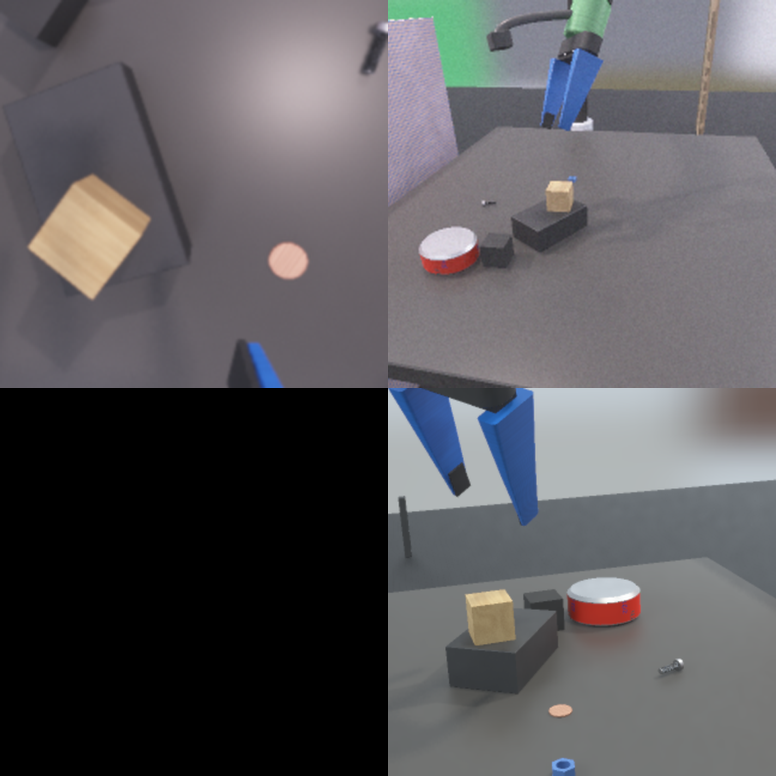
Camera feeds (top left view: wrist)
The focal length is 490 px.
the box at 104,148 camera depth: 10 inches
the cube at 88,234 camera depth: 9 inches
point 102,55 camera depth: 11 inches
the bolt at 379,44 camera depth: 11 inches
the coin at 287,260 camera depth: 12 inches
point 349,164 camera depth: 11 inches
